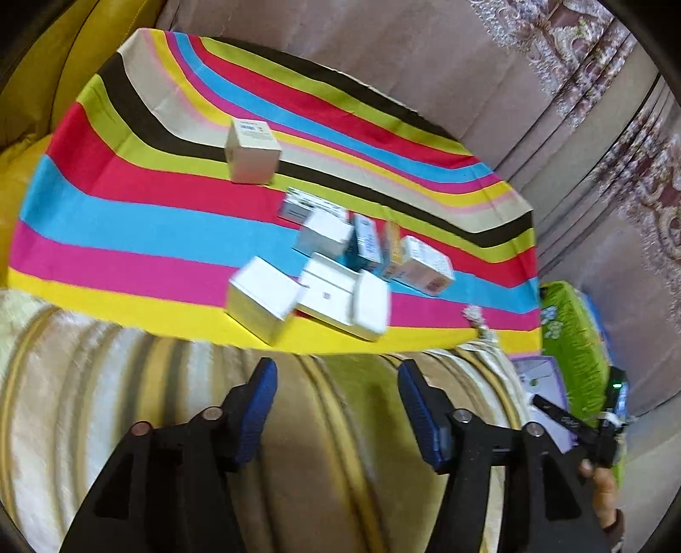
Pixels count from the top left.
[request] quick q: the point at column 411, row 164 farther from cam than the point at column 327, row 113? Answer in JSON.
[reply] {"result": true}
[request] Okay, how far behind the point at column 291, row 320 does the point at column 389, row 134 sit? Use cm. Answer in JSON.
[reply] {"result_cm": 37.3}
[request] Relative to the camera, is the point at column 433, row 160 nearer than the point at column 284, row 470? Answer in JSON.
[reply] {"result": false}
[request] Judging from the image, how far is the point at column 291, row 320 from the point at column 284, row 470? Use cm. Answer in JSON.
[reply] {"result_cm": 13.2}
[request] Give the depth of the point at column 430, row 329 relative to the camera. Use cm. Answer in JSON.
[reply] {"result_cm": 27.9}
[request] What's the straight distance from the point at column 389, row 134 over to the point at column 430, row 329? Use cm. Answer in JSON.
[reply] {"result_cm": 54.6}
